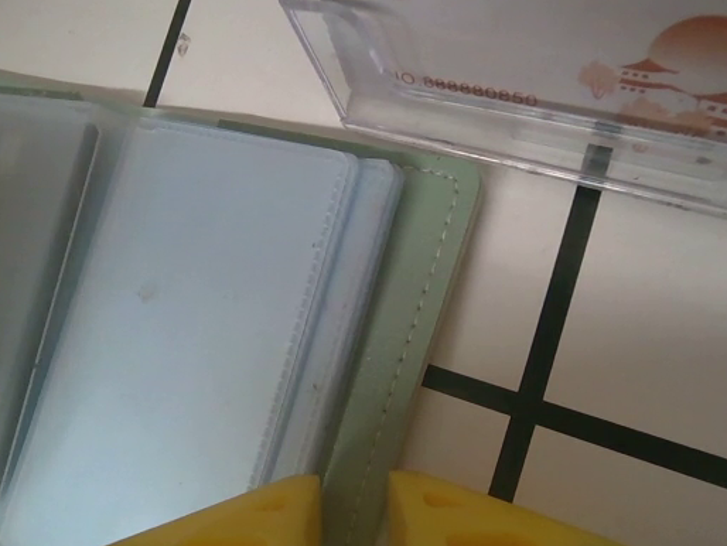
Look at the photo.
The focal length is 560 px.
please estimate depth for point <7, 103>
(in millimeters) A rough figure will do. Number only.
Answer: 137
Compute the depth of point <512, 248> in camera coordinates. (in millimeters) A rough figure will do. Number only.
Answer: 95
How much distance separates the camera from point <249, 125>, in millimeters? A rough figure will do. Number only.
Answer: 120
